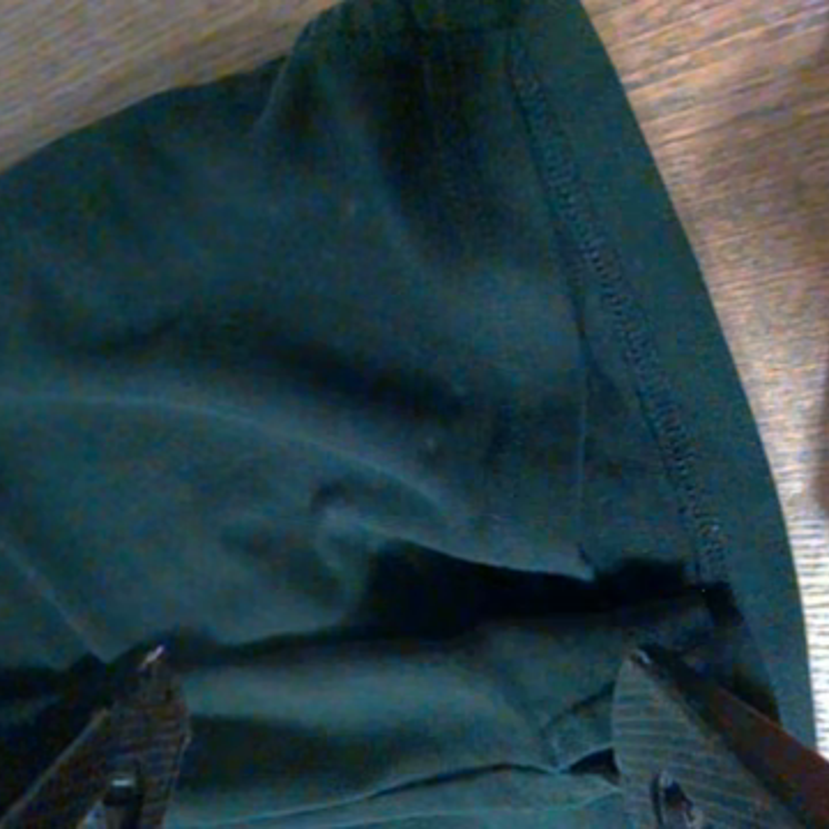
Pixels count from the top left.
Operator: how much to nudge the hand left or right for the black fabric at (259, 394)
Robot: For the black fabric at (259, 394): 1.4 inches left.
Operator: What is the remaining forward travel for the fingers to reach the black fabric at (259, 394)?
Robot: 4.3 inches in the pointing direction.
